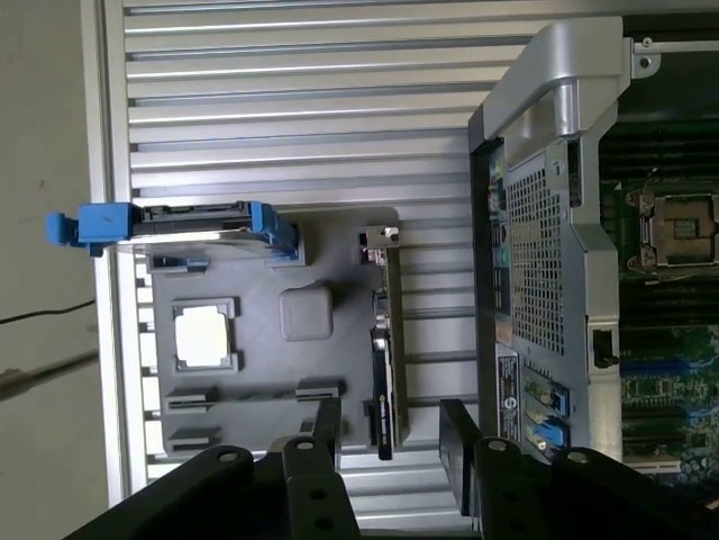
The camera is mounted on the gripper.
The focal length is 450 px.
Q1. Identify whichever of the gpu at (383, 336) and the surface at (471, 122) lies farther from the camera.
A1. The surface at (471, 122), it's more distant.

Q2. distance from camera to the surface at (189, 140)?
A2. Around 0.391 m.

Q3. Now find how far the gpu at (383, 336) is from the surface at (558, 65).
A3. Straight line: 0.197 m.

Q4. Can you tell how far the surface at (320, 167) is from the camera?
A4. I'd say 0.391 m.

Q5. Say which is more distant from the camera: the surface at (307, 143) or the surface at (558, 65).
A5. The more distant is the surface at (307, 143).

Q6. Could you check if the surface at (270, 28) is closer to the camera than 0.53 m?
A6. Yes

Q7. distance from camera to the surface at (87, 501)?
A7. That's 1.284 m.

